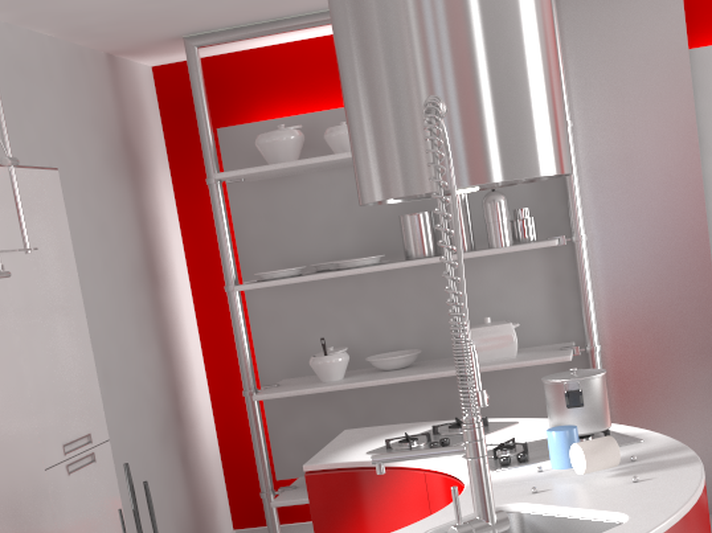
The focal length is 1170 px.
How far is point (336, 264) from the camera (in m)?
5.623
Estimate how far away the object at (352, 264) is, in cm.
538.8
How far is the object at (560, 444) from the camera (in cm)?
304.8
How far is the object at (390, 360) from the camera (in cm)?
565.2
